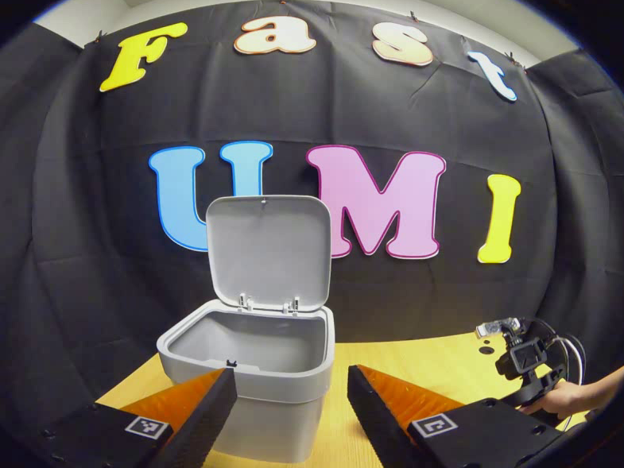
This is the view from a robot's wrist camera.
deeper object, the point at [284, 335] vs the point at [164, 417]: the point at [284, 335]
deeper object, the point at [222, 129] vs the point at [495, 264]: the point at [495, 264]
deeper object, the point at [162, 290] vs the point at [202, 371]: the point at [162, 290]
direct distance the point at [284, 335]–the point at [222, 129]: 0.561 m
Euclidean the point at [400, 396]–the point at [162, 290]: 0.767 m
the point at [400, 396] camera depth: 0.094 m
